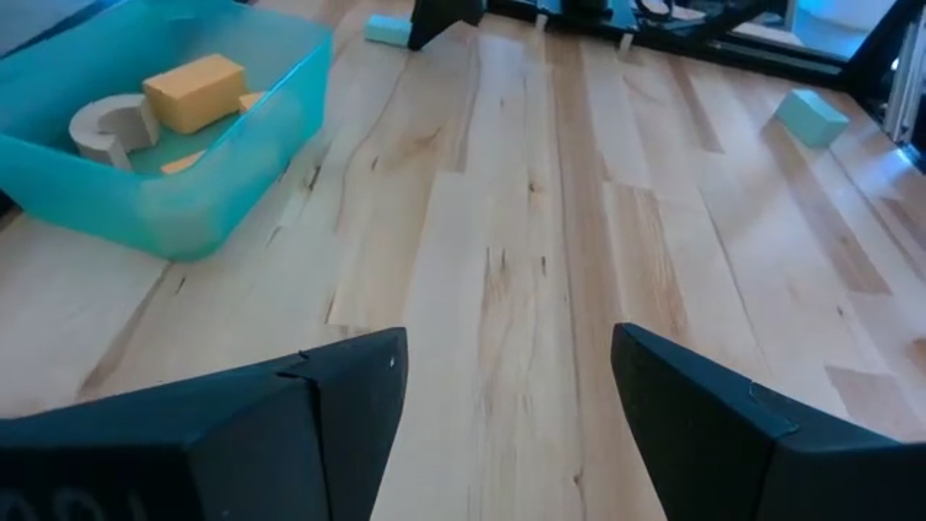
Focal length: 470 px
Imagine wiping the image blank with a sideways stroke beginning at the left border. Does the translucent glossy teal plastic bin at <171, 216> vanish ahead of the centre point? yes
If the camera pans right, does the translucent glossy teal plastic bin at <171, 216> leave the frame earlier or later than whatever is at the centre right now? earlier
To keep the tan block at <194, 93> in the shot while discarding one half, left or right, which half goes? right
